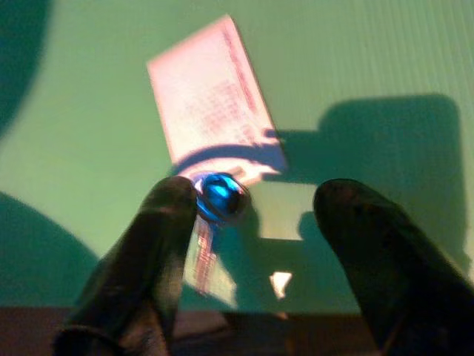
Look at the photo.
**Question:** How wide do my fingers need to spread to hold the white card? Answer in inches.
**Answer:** 2.0 in or so.

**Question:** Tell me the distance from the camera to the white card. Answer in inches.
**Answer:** 5.4 in or so.

